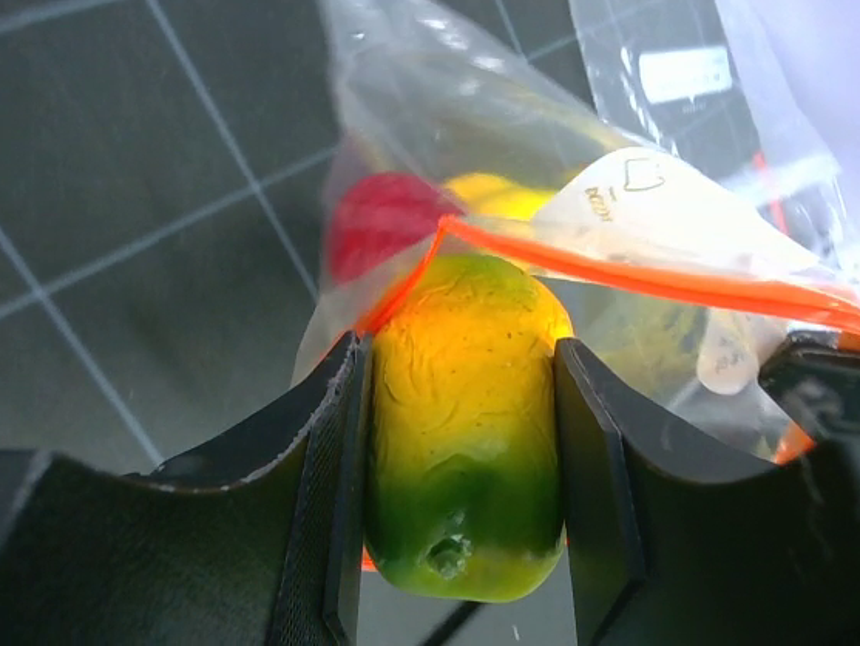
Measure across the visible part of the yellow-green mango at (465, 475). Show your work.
Real size ≈ 7.8 cm
Edges: (460, 599), (475, 254)
Size in pixels = √((475 − 460)² + (599 − 254)²) = 345 px
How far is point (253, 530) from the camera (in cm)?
6.1
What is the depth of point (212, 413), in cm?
30.7
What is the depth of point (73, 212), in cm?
27.4
